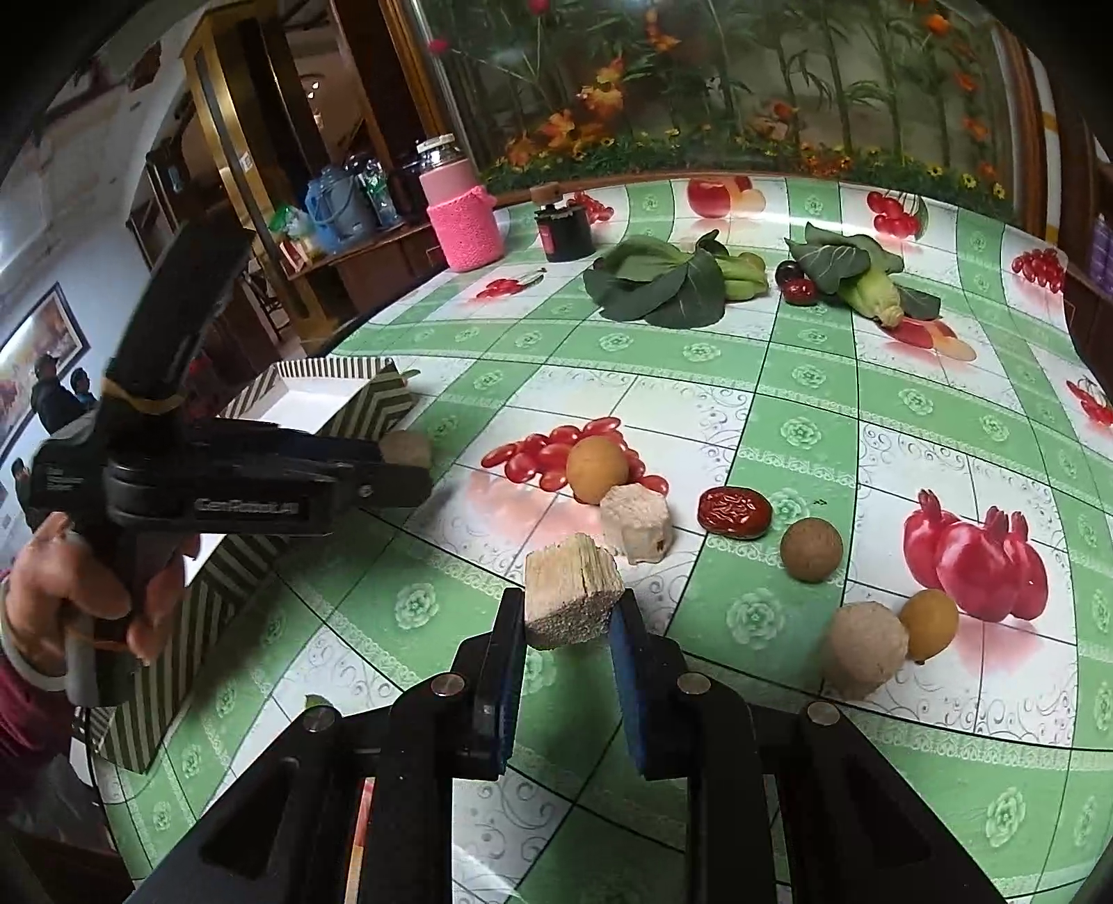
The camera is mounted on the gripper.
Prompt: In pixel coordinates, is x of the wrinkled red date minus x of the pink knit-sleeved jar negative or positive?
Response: positive

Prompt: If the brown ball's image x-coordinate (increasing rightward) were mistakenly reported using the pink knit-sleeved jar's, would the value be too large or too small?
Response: too small

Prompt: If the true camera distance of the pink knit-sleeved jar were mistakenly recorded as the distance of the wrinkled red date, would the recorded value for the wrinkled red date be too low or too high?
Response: too high

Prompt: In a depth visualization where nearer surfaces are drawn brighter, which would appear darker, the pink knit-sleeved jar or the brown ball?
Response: the pink knit-sleeved jar

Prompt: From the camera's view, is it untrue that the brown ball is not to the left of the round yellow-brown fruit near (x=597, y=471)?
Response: no

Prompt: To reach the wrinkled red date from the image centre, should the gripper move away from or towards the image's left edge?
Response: away from

